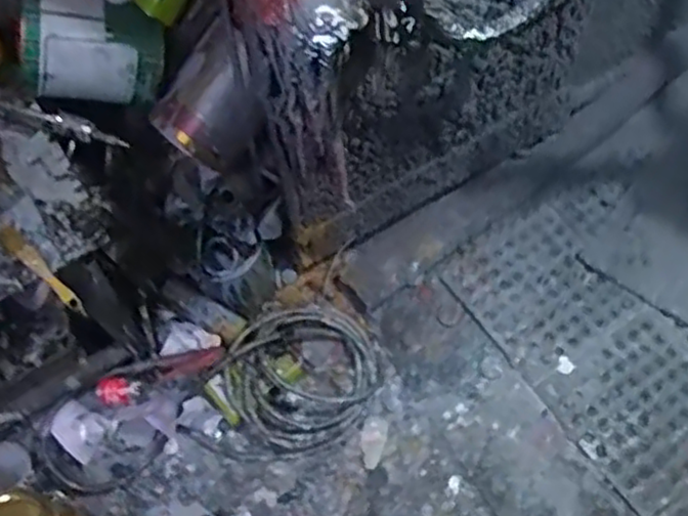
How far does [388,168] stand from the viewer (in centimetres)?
148.3

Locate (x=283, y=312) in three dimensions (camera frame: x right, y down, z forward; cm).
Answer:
(-13.0, 11.7, 156.3)

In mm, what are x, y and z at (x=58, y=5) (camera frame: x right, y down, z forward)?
(-453, -401, 1164)

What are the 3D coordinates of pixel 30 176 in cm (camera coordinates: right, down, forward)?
(-47.7, -12.4, 111.4)

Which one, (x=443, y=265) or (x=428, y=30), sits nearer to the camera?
(x=428, y=30)

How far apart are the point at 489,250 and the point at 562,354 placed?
0.980 ft

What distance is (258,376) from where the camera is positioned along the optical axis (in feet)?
4.89

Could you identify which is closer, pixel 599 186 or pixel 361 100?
pixel 361 100

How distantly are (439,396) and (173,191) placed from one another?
0.69 meters

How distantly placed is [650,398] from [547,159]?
62.0 cm

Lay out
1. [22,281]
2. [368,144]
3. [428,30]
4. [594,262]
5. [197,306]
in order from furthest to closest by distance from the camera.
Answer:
[594,262]
[197,306]
[368,144]
[428,30]
[22,281]

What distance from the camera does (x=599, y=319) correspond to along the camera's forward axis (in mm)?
1589

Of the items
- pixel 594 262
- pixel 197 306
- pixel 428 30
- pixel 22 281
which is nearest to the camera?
pixel 22 281

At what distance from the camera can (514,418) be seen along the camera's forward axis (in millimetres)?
1493

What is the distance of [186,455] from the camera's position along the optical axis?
1.49m

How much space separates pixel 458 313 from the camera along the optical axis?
163.8 centimetres

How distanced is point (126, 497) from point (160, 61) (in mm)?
841

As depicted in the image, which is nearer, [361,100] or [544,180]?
[361,100]

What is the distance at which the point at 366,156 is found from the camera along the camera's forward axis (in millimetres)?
1388

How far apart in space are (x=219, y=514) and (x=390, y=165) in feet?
2.51

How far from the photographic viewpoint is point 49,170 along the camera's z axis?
111.5 cm

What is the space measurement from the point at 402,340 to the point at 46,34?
3.024 ft

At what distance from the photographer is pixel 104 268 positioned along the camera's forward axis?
1437 millimetres
